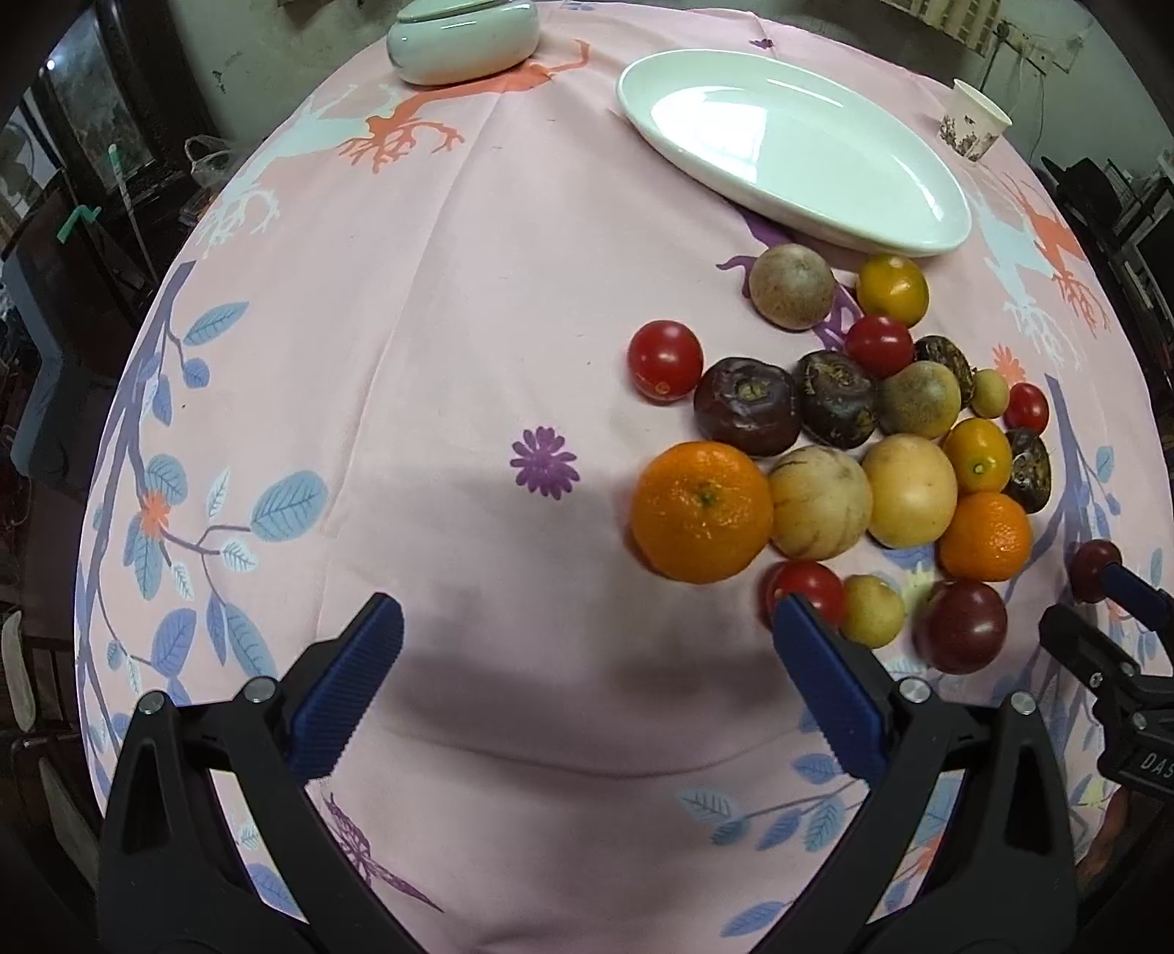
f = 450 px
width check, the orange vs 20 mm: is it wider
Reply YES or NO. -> YES
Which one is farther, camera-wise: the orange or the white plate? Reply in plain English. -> It would be the white plate.
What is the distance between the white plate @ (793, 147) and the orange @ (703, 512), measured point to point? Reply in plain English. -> Roughly 279 mm.
